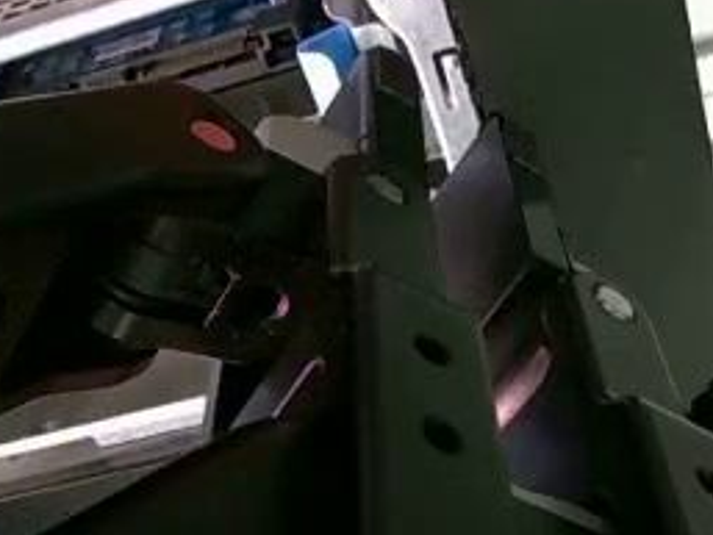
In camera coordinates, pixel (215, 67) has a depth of 7.8 inches.
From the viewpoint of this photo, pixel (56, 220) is 3.7 inches away.
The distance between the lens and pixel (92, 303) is 4.1 inches.
